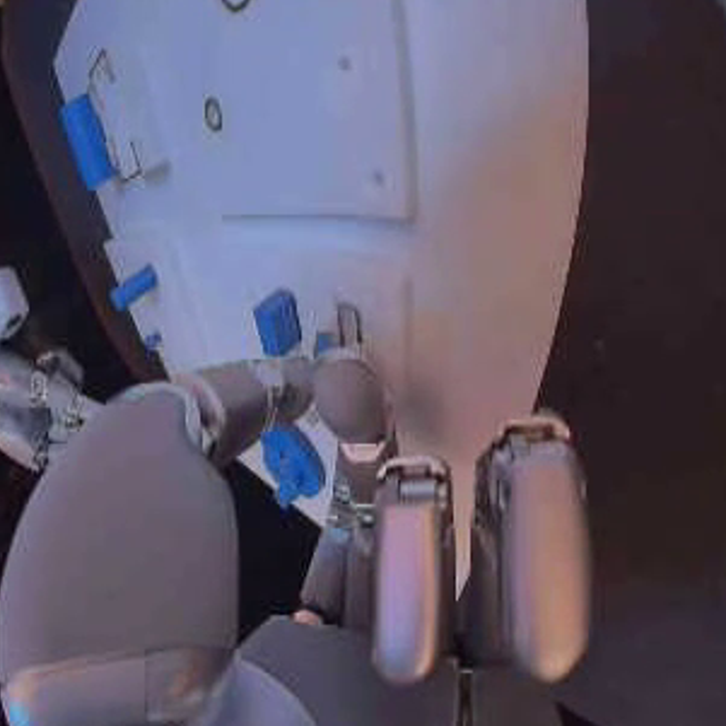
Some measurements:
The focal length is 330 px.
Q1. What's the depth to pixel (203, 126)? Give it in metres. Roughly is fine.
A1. about 0.15 m

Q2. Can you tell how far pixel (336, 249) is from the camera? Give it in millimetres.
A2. about 148 mm

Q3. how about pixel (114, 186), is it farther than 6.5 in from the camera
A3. yep

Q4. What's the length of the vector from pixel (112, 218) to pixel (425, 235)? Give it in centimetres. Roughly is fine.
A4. about 29 cm

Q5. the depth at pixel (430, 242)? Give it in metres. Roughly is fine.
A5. about 0.13 m

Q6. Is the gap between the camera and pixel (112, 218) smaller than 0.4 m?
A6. yep

